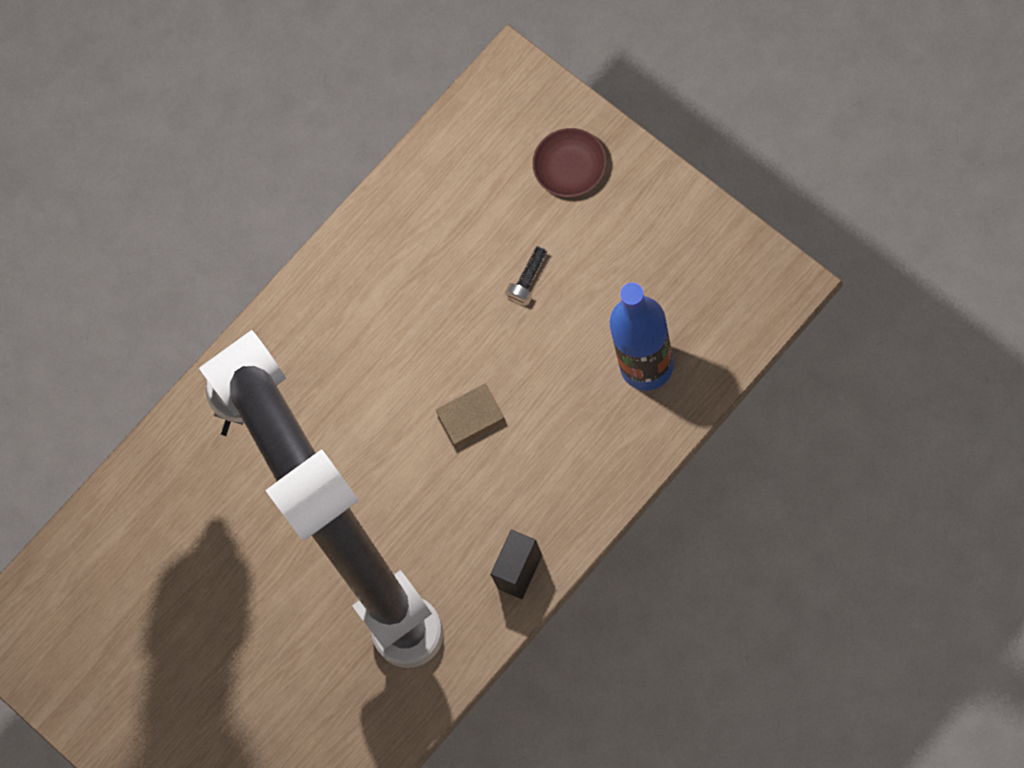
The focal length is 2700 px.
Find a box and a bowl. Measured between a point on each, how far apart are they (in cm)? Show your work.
Box: pixel (516, 564), depth ≈ 362.3 cm
Bowl: pixel (569, 162), depth ≈ 388.2 cm
Difference across the image ≈ 56.6 cm
Depth difference = 388.2 - 362.3 = 25.9 cm
Straight-line distance = √(difference across the image² + depth difference²) = √(56.6² + 25.9²) = 62.2 cm
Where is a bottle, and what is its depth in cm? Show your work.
Pixel: (641, 339)
Edge pixels: (613, 341), (667, 331)
Size in pixels = √((667 - 613)² + (341 - 331)²) = 55 px
Actual size ≈ 7.3 cm
Depth = focal length × actual size / size in pixels = 2700 × 7.3 / 55 = 358.4 cm
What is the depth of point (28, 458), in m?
4.707
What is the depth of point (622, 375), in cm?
376.9
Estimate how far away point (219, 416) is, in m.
3.484
